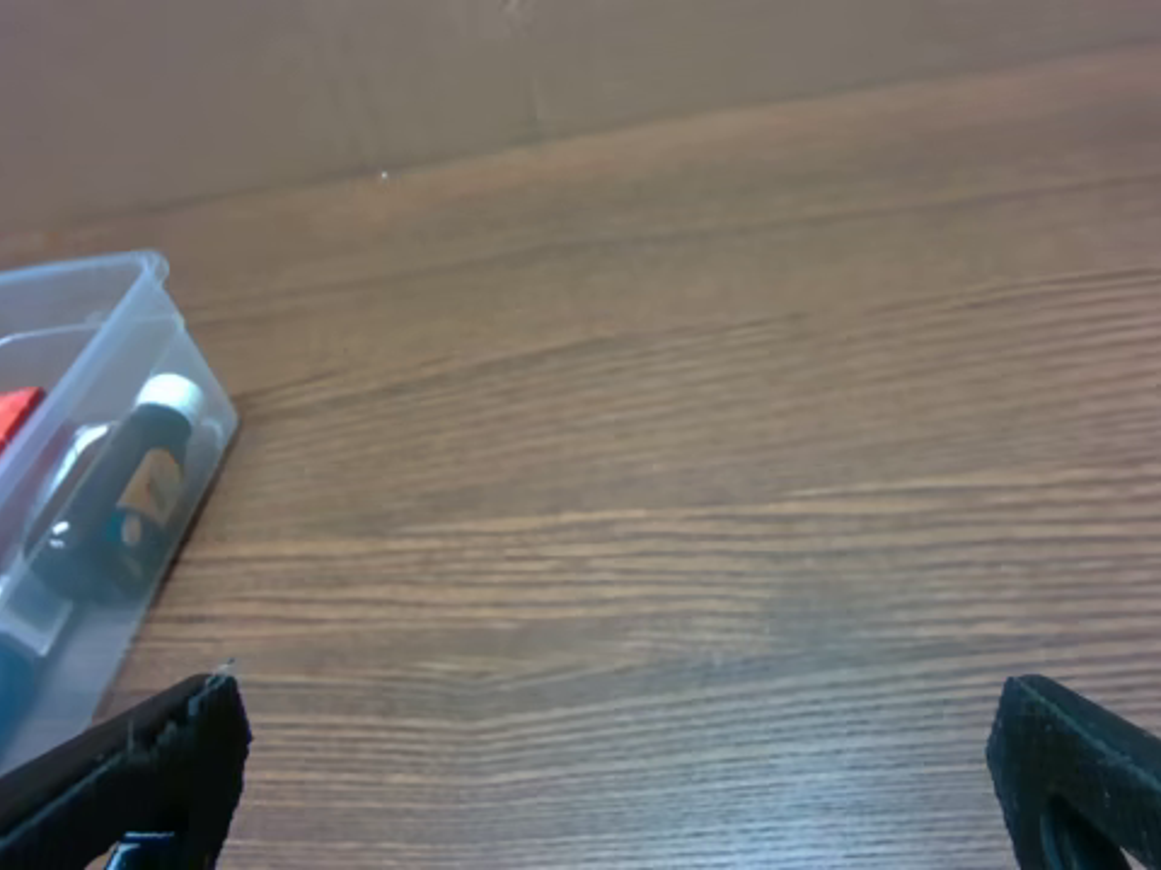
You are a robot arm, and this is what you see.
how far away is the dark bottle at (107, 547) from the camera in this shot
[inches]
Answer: About 13.2in.
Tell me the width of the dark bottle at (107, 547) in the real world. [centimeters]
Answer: About 4.6cm.
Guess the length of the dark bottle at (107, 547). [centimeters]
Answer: About 11.7cm.
